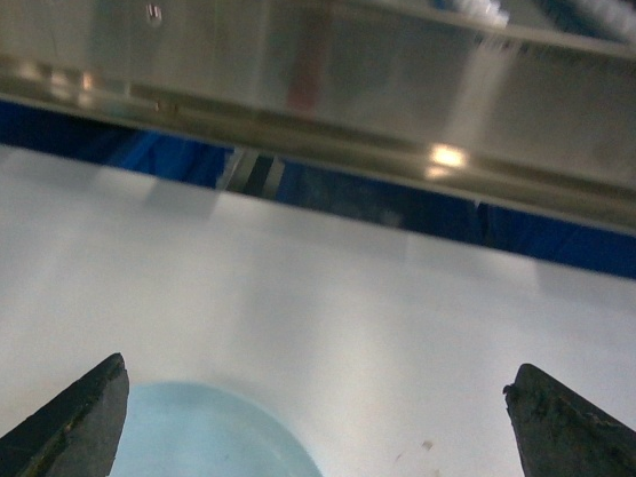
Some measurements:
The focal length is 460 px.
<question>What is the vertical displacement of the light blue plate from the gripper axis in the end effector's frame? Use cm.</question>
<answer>Down by 15.0 centimetres.</answer>
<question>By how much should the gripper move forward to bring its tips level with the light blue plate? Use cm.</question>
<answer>8.7 centimetres.</answer>
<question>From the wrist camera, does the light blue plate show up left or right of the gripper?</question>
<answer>Left.</answer>
